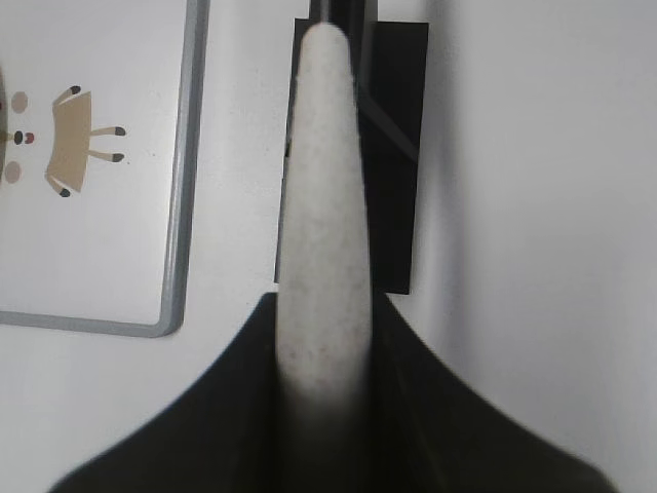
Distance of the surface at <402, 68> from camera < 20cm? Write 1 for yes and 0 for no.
0
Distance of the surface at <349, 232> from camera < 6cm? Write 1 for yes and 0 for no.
0
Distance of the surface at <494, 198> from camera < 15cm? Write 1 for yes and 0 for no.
0
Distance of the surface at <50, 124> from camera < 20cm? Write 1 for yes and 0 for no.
0
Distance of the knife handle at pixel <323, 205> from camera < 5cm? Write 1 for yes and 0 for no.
0
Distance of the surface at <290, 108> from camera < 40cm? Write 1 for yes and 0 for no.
1
